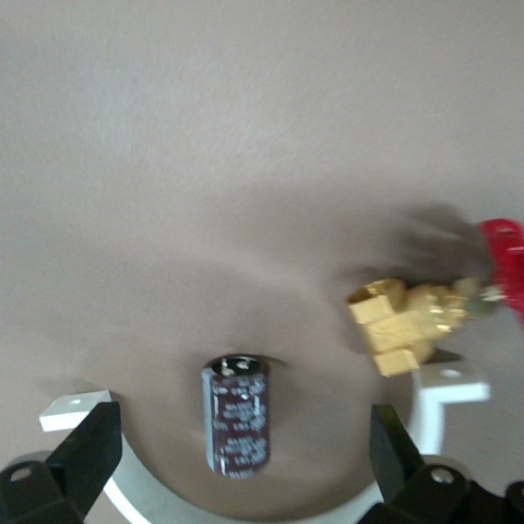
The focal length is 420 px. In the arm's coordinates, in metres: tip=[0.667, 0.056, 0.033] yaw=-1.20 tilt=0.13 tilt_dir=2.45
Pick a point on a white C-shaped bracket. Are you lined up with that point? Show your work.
White C-shaped bracket: pixel (141, 497)
Where the gripper would land: (251, 409)
Error right in the image ≈ -0.059 m
Error up in the image ≈ -0.054 m
Image right, in the arm's axes = (cos(yaw), sin(yaw)) = (cos(-1.20), sin(-1.20)) = (0.362, -0.932)
Image up, in the arm's axes = (-sin(yaw), cos(yaw)) = (0.932, 0.362)
Move = error right · image right + error up · image up = -0.059 · (0.362, -0.932) + (-0.054) · (0.932, 0.362) = (-0.072, 0.035) m
New position = tip + move = (0.667, 0.056) + (-0.072, 0.035) = (0.595, 0.091) m
Length of the move = √((-0.072)² + 0.035²) = 0.080 m
Lined up (within 0.02 m)? 0.080 ≥ 0.02, so no
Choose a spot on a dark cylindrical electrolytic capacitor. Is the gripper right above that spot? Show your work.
Dark cylindrical electrolytic capacitor: pixel (236, 379)
Where the gripper would land: (251, 409)
Error right in the image ≈ -0.007 m
Error up in the image ≈ 0.013 m
Image right, in the arm's axes = (cos(yaw), sin(yaw)) = (cos(-1.20), sin(-1.20)) = (0.362, -0.932)
Image up, in the arm's axes = (-sin(yaw), cos(yaw)) = (0.932, 0.362)
Move = error right · image right + error up · image up = -0.007 · (0.362, -0.932) + 0.013 · (0.932, 0.362) = (0.010, 0.011) m
New position = tip + move = (0.667, 0.056) + (0.010, 0.011) = (0.677, 0.067) m
Length of the move = √(0.010² + 0.011²) = 0.015 m
Lined up (within 0.02 m)? 0.015 < 0.02, so yes
